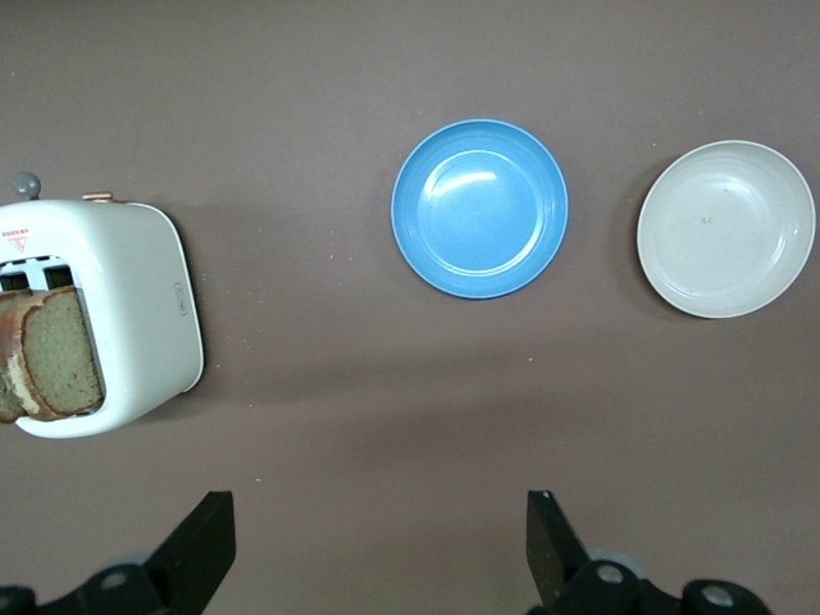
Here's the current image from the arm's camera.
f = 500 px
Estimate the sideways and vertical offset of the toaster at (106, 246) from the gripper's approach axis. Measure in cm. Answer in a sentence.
It's 27.3 centimetres to the left and 9.8 centimetres up.
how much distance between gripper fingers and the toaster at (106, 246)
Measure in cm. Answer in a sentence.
Distance is 41.5 centimetres.
